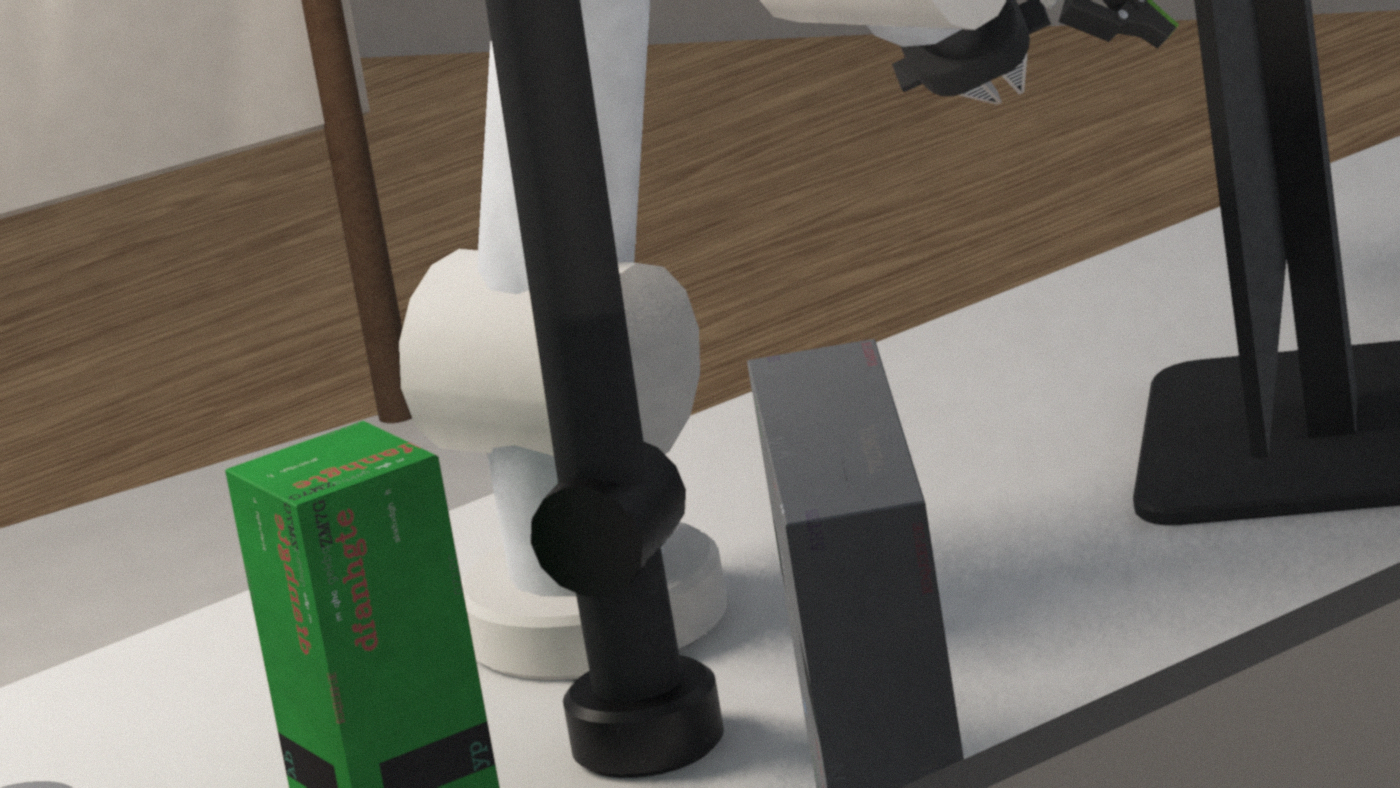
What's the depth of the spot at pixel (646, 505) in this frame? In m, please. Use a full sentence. The camera is separated from the spot at pixel (646, 505) by 2.36 m.
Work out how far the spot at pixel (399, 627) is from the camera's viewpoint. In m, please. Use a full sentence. The z-distance from the camera to the spot at pixel (399, 627) is 2.29 m.
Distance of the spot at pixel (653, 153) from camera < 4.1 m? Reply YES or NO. NO
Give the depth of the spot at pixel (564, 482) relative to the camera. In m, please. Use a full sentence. The range from the camera to the spot at pixel (564, 482) is 2.36 m.
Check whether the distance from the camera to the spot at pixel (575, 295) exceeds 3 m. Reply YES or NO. NO
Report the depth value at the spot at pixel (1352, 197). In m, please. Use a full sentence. In this image, the depth of the spot at pixel (1352, 197) is roughly 3.03 m.
